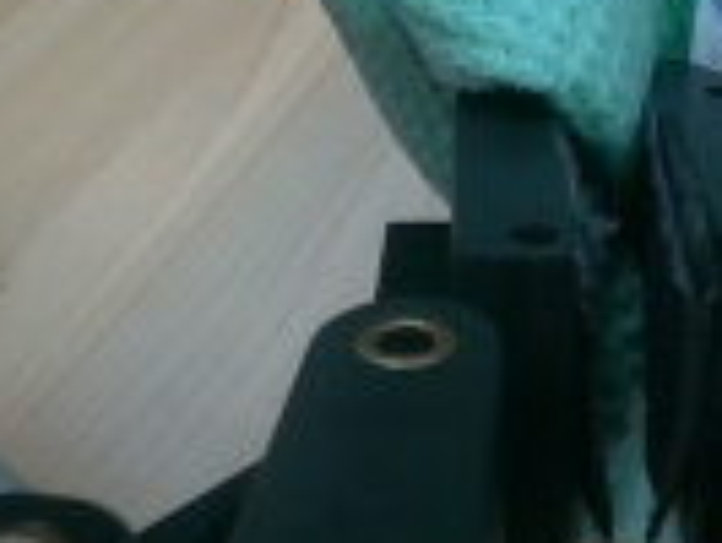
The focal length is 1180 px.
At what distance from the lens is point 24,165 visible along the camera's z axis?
11.69 inches

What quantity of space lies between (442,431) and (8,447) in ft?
0.70

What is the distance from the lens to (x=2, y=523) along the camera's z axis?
2.61 inches

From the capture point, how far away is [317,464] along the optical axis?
65 millimetres

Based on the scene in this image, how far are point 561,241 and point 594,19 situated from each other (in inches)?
1.04

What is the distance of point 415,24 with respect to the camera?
0.10 meters

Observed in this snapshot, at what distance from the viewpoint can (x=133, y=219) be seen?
11.24 inches

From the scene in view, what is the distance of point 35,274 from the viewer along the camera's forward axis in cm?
28.3

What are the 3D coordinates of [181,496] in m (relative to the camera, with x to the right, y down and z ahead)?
(-0.036, 0.046, 0.254)

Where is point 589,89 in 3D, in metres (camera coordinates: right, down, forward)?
(0.019, -0.015, 0.098)

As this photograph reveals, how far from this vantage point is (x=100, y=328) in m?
0.27

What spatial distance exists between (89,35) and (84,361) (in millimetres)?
91

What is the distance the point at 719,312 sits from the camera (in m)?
0.08

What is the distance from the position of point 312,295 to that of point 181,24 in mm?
87

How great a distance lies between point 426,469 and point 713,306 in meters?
0.03

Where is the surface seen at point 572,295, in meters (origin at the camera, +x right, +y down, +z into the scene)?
(0.014, 0.002, 0.079)

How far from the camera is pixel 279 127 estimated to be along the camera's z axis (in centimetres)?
29.1
